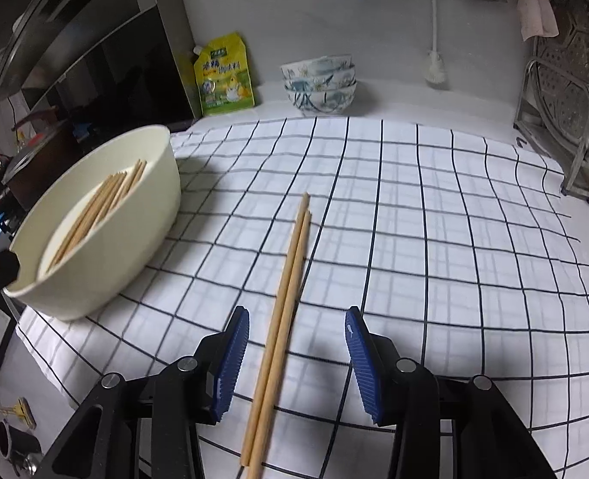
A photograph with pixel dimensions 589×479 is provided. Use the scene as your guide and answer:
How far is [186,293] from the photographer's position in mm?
209

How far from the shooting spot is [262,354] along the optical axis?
0.548ft

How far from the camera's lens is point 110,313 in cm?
20.6

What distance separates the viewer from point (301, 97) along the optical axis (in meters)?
0.362

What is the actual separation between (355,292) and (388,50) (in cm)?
44.5

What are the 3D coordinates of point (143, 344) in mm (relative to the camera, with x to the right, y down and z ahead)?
(-126, 85, 180)

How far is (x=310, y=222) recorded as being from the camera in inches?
9.66

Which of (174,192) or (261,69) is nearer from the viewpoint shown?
(174,192)

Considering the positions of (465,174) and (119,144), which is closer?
(465,174)

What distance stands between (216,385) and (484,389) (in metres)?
0.084

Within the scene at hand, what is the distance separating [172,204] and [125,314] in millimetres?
123

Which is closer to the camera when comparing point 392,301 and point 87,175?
point 392,301

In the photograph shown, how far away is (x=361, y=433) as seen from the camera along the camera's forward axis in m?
0.122

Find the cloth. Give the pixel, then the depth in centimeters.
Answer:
(445, 227), 21.7 centimeters

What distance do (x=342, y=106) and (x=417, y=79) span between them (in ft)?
0.592

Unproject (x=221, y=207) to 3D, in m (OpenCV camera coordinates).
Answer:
(-0.080, -0.036, 0.281)

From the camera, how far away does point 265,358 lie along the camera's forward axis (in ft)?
0.536

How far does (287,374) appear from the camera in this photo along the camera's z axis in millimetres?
156
